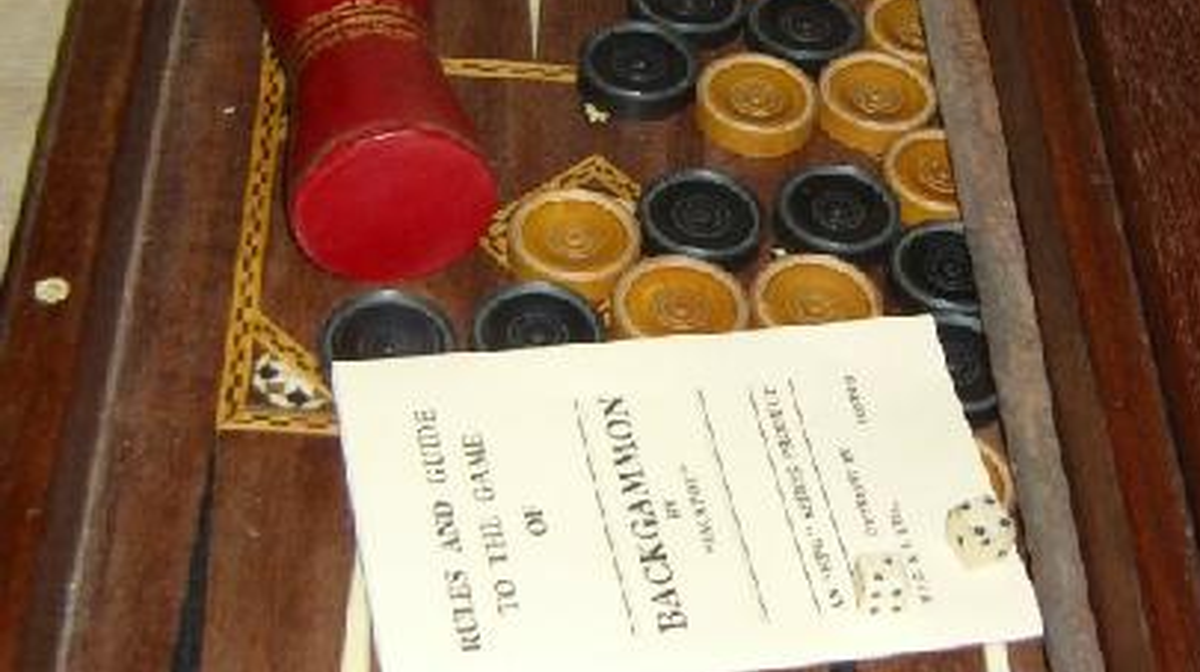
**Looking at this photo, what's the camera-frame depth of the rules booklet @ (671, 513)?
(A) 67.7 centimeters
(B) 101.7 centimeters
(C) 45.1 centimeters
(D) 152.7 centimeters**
A

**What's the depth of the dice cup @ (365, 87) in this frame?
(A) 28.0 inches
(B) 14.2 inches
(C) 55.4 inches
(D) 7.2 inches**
A

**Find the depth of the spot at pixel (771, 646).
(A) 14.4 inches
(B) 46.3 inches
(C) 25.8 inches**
C

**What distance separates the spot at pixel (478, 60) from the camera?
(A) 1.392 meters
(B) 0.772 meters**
B

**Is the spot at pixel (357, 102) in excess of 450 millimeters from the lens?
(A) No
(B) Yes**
B

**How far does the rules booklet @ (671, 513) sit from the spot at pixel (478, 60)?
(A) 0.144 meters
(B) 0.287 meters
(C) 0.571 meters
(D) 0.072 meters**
A

